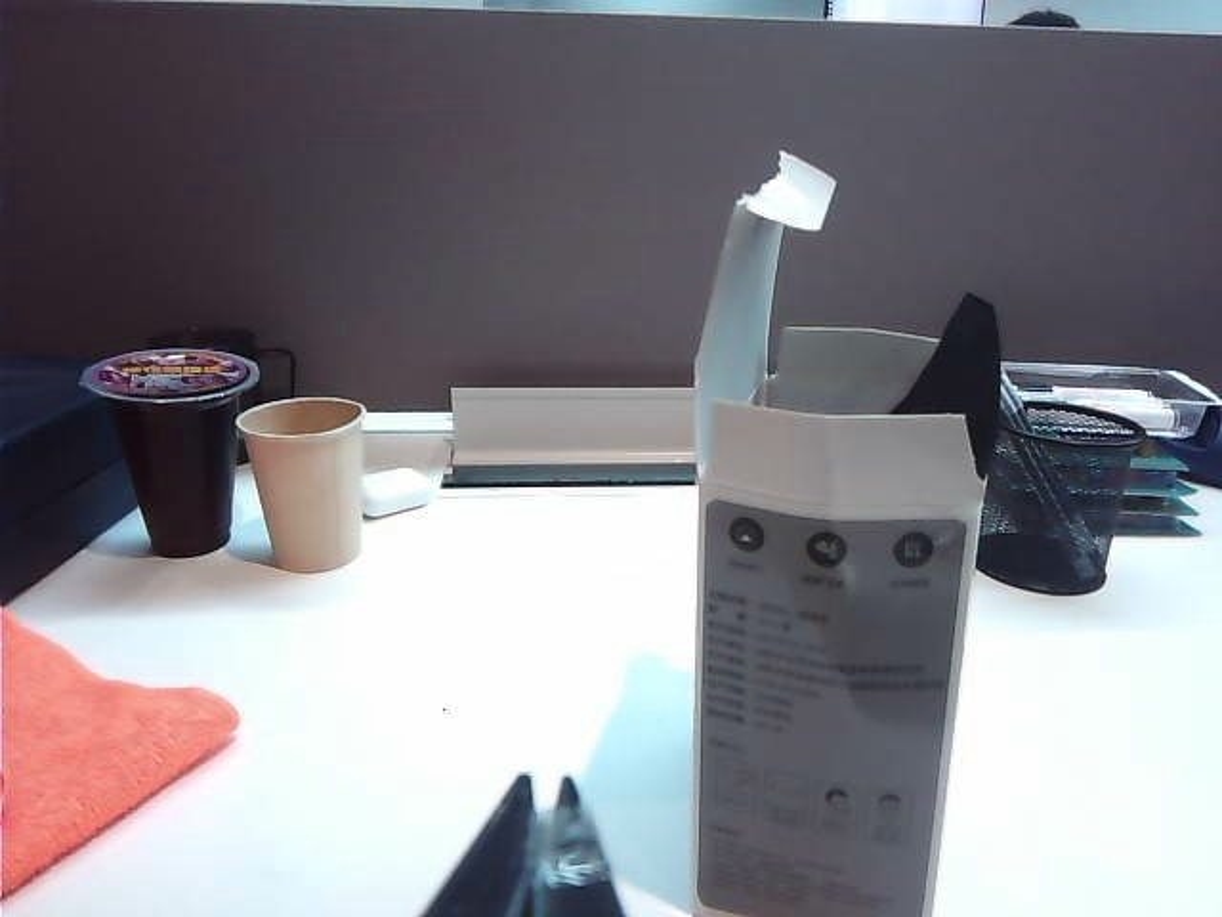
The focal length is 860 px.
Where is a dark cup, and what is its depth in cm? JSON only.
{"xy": [174, 449], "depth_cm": 51.7}
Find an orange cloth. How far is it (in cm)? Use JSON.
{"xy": [86, 755], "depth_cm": 36.0}
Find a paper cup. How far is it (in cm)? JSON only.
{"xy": [302, 484], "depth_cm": 51.4}
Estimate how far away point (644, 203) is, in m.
0.723
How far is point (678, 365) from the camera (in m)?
0.780
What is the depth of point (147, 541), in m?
0.574
